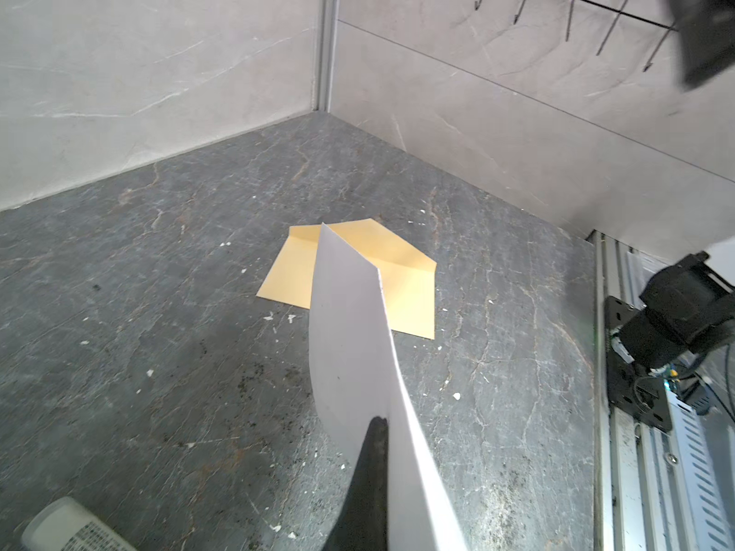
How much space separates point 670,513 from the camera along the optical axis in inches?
11.40

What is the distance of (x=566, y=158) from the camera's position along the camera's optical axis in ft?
1.950

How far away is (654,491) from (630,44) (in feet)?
1.979

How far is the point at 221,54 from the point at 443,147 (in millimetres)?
479

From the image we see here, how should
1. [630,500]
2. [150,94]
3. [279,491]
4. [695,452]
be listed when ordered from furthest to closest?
[150,94], [695,452], [630,500], [279,491]

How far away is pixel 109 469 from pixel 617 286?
700 millimetres

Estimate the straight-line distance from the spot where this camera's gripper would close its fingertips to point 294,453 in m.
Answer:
0.217

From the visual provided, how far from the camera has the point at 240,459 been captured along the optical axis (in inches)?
10.60

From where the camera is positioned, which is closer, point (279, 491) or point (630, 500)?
point (279, 491)

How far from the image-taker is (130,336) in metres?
0.321

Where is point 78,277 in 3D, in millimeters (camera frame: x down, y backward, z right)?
(1, -355, -308)

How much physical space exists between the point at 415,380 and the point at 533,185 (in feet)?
1.763

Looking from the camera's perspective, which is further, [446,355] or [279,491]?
[446,355]

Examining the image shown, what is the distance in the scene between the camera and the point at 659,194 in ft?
1.781

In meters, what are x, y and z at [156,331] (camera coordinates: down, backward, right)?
(0.051, -0.329, -0.210)

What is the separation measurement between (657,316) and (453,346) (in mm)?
256

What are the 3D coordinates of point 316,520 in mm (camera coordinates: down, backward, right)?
(177, -251, -38)

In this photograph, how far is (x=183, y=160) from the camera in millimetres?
527

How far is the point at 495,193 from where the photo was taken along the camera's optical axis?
2.325 feet

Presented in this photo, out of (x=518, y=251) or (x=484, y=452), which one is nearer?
(x=484, y=452)

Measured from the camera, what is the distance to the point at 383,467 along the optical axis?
0.241ft

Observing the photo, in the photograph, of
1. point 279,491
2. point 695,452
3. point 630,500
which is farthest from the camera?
point 695,452

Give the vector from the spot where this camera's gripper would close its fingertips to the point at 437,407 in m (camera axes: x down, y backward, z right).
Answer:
(0.083, -0.229, 0.069)

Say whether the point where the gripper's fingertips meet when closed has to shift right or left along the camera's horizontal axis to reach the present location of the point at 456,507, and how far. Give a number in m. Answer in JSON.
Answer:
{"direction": "right", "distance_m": 0.072}

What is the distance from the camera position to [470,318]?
0.413m

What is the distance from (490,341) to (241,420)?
0.294 metres

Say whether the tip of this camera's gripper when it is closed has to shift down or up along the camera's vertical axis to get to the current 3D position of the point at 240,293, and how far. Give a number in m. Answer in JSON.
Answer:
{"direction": "up", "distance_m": 0.028}
